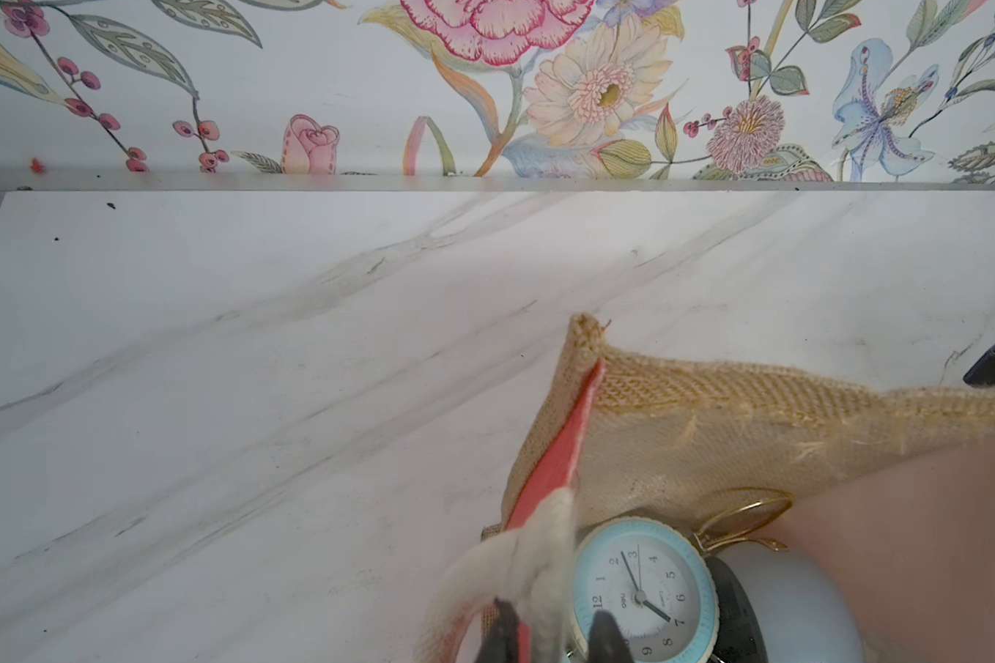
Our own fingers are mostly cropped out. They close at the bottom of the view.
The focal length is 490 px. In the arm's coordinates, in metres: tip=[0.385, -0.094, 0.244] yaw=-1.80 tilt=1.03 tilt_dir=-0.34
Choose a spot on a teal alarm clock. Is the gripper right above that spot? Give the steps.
Teal alarm clock: at (642, 573)
Going straight down, the gripper lands at: (556, 642)
Offset right in the picture ~ 0.077 m
Offset up in the picture ~ 0.041 m
Picture right, in the arm's axes = (cos(yaw), sin(yaw)) = (cos(-1.80), sin(-1.80)) = (-0.227, -0.974)
Picture up, in the arm's axes = (-sin(yaw), cos(yaw)) = (0.974, -0.227)
Move = offset right * picture right + offset up * picture up = 0.077 * (-0.227, -0.974) + 0.041 * (0.974, -0.227) = (0.022, -0.084) m
New position = tip + move = (0.385, -0.094) + (0.022, -0.084) = (0.407, -0.178) m
Distance to move = sqrt(0.022**2 + (-0.084)**2) = 0.087 m
Lined up (within 0.02 m)? 0.087 >= 0.02, so no
